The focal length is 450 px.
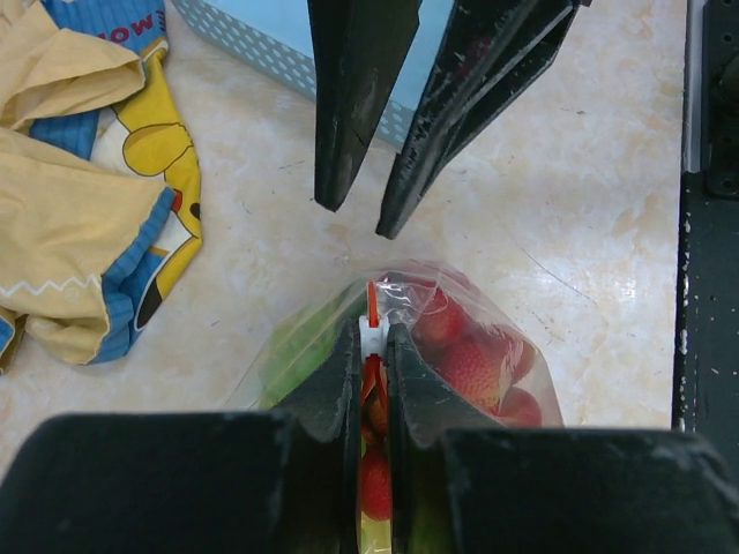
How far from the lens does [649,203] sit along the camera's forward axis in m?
0.369

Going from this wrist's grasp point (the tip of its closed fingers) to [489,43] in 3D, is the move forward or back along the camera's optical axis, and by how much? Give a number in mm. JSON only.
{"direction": "back", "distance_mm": 57}

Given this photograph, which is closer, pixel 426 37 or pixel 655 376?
pixel 655 376

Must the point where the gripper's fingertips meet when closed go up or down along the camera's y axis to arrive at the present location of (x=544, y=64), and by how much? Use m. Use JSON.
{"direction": "up", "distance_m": 0.084}

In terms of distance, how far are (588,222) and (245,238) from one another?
288 mm

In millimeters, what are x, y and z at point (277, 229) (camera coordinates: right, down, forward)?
(-84, -42, 388)

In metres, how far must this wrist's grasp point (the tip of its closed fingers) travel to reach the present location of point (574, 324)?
0.253

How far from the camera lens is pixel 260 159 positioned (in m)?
0.406

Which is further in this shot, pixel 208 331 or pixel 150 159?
pixel 150 159

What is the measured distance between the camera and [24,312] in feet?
1.121

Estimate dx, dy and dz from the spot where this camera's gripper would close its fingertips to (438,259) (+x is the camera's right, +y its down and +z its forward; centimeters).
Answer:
(5.0, -3.4, 22.1)

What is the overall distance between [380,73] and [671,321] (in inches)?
12.91

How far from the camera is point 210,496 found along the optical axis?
3.1cm

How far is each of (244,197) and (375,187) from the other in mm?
117

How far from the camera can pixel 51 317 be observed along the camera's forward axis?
35.3 cm

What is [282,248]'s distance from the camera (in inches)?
15.08

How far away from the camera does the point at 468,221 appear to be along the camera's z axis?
377 mm

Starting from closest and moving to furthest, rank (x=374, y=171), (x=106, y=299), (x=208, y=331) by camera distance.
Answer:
1. (x=106, y=299)
2. (x=208, y=331)
3. (x=374, y=171)

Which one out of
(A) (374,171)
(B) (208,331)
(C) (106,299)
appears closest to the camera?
(C) (106,299)

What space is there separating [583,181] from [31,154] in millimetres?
455

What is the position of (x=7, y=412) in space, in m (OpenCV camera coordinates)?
(-0.301, 0.111, 0.365)

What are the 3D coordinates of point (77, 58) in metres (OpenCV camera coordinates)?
(-0.244, -0.180, 0.365)

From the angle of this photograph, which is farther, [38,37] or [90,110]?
[38,37]

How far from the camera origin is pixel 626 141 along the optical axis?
384mm

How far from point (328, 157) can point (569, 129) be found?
1.097ft

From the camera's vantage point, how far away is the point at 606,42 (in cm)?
40.9

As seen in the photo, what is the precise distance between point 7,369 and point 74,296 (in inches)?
4.03
